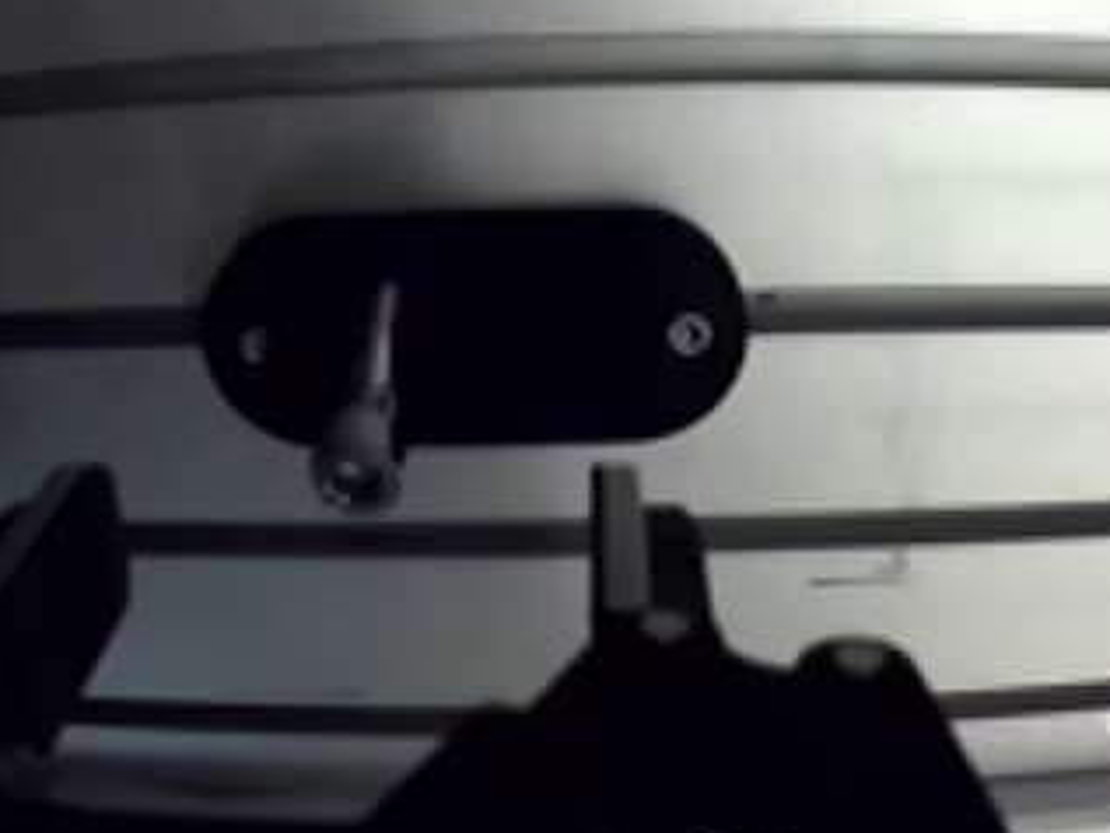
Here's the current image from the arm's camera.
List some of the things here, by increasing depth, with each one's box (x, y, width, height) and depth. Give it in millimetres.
1. metal peg: [312, 284, 91, 230]; 213 mm
2. black plastic part: [200, 206, 549, 242]; 250 mm

